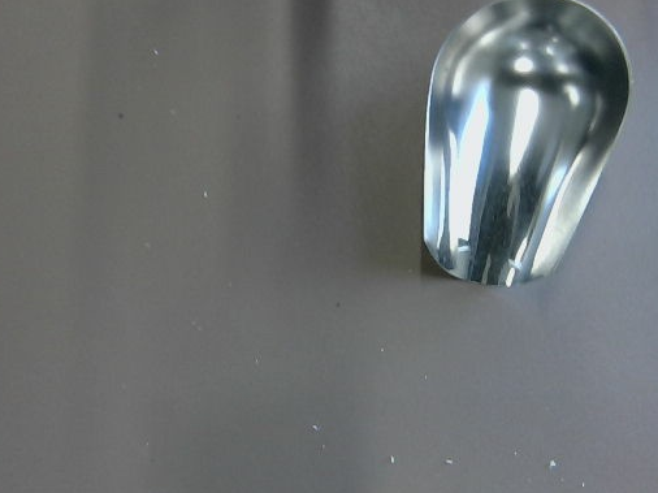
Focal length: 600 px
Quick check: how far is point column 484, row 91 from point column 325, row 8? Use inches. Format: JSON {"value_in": 4.3}
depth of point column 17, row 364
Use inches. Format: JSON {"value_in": 13.1}
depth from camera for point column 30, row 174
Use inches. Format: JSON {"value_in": 13.6}
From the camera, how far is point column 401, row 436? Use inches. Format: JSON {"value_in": 12.3}
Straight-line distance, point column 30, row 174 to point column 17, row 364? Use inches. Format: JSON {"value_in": 4.2}
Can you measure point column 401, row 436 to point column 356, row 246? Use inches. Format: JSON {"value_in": 4.0}
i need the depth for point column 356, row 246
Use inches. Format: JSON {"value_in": 12.9}
